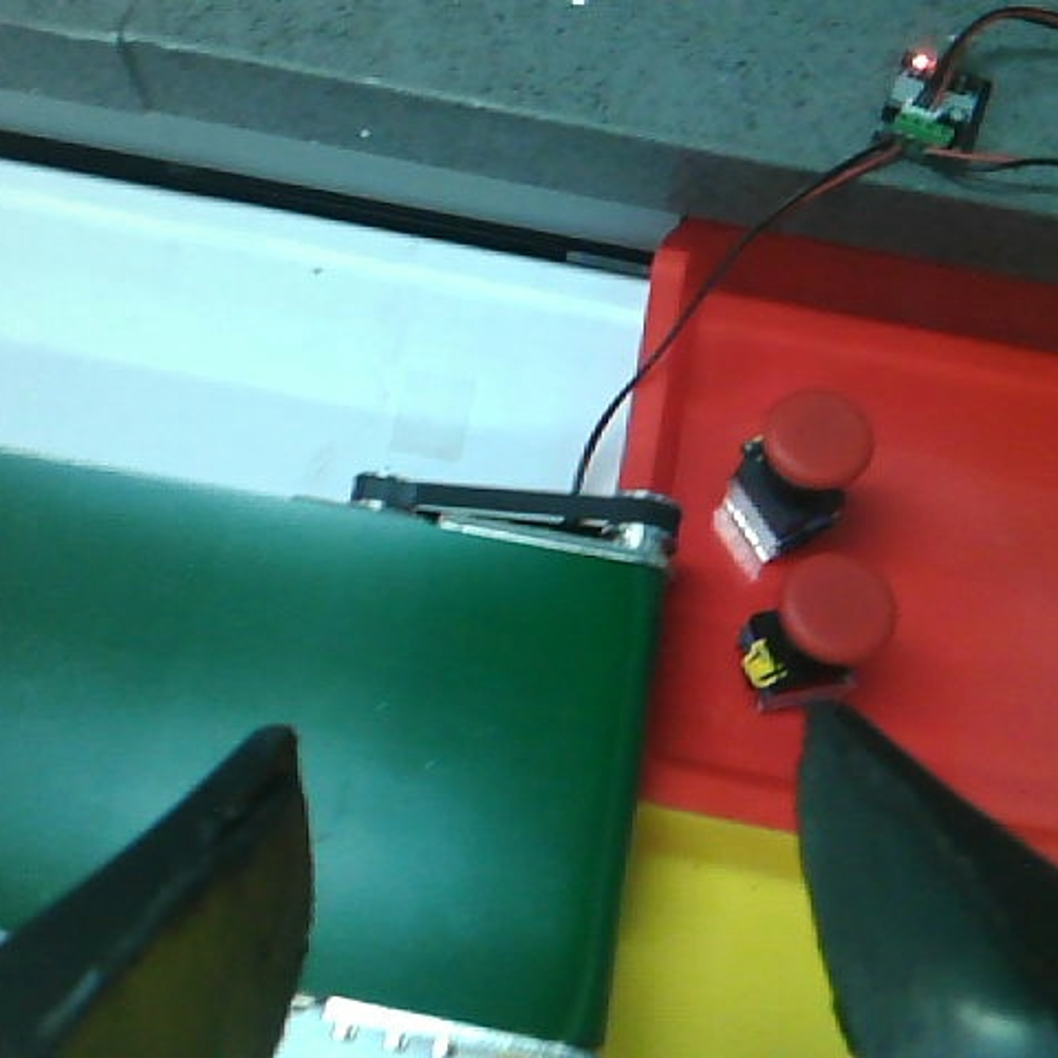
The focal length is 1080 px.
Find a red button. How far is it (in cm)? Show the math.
Pixel: (816, 428)
Edges: (763, 438), (871, 438)
Size in pixels = 871 - 763 = 108 px
Physical size ≈ 3.6 cm
Depth = focal length · physical size / size in pixels = 1080 · 3.6 / 108 = 36.0 cm
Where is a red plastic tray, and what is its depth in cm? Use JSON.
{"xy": [1050, 508], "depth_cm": 45.1}
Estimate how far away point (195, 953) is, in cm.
8.0
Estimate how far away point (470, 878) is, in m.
0.318
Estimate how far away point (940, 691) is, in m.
0.417
